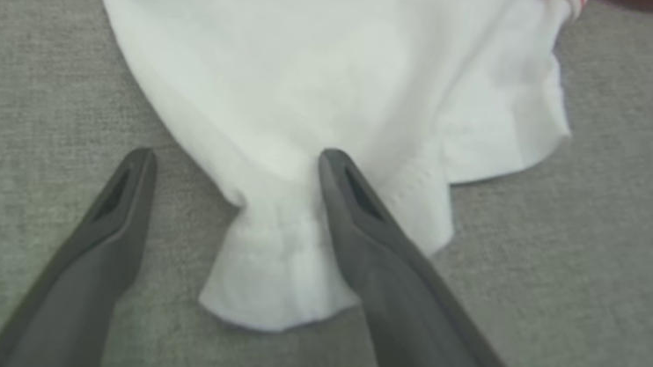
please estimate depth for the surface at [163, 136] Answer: about 10.7 cm
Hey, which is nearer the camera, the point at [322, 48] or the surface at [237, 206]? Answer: the surface at [237, 206]
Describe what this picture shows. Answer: Two dark gripper fingers reach in over a piece of white fabric lying on a grey textured surface.
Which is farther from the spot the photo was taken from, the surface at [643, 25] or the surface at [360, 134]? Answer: the surface at [643, 25]
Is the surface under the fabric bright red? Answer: No, it's grey.
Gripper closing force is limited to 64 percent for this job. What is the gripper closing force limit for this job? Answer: 64 percent
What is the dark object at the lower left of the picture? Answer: A gripper finger
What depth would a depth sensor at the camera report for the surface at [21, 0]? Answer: about 10.6 cm
